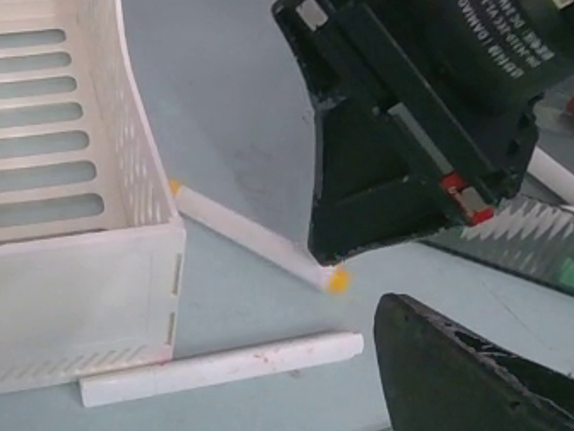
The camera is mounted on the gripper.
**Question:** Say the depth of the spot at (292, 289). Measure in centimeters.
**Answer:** 34.7

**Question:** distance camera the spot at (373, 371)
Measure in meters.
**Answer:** 0.327

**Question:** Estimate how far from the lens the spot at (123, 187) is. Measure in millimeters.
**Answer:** 346

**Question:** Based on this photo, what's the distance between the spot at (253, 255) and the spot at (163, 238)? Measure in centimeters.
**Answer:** 11.6

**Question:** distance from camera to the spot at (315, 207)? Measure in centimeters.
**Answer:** 30.8

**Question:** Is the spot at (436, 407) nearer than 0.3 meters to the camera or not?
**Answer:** yep

